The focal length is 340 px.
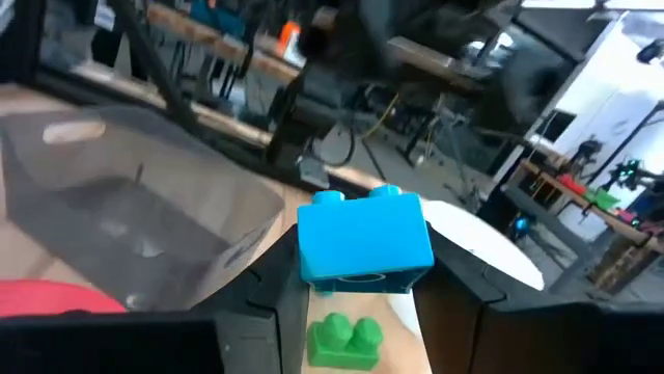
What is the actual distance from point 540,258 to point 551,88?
3.461 metres

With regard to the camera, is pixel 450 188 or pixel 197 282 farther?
pixel 450 188

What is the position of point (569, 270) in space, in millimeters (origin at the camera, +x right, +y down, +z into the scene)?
(1966, 722, 2751)

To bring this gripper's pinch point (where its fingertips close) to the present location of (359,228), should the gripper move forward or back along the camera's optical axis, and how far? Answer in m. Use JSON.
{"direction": "back", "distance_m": 0.026}

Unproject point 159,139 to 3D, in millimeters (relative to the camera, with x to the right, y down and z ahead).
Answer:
(-175, -44, 343)

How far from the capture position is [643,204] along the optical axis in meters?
2.643

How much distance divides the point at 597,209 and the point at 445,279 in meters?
3.226

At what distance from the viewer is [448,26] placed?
0.770ft

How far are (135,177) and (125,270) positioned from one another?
6.18 inches

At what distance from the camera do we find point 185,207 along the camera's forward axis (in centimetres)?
36.2

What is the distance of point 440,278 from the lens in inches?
2.99

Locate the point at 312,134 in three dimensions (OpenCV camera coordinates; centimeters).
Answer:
(-2.7, -7.3, 51.1)

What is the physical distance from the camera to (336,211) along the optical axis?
3.38 inches

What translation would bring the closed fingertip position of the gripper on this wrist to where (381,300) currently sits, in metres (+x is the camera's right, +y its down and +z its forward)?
(0.049, 0.120, 0.287)

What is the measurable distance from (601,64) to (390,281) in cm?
463.1

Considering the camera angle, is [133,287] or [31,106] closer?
[133,287]

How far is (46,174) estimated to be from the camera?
26.9cm

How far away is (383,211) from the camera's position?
0.279 ft

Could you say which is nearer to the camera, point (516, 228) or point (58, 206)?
point (58, 206)

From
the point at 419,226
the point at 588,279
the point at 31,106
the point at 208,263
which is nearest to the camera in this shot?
the point at 419,226

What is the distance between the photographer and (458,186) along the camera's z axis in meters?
4.316

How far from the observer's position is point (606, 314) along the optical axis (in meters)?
0.036

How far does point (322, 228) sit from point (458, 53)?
0.205 metres

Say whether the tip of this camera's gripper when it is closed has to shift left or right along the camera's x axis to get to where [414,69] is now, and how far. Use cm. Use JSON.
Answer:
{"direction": "right", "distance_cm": 5.0}

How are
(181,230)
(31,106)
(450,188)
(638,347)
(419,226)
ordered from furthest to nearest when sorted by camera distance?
(450,188) → (31,106) → (181,230) → (419,226) → (638,347)

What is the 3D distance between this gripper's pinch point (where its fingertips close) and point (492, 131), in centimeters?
13.9
